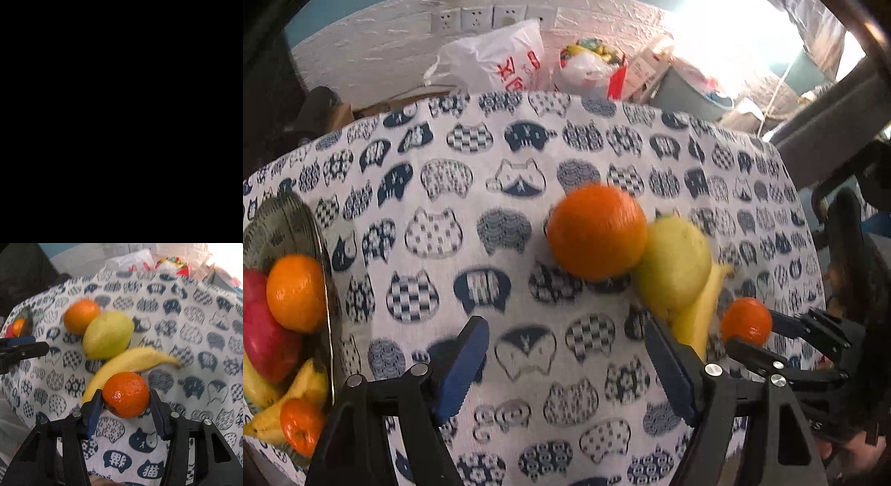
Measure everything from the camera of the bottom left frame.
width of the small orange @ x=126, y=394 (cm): 5
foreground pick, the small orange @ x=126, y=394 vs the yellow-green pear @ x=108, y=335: small orange
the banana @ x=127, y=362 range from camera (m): 0.15
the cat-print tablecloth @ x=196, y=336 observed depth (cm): 17
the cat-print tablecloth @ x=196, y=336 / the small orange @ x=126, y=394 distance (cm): 16
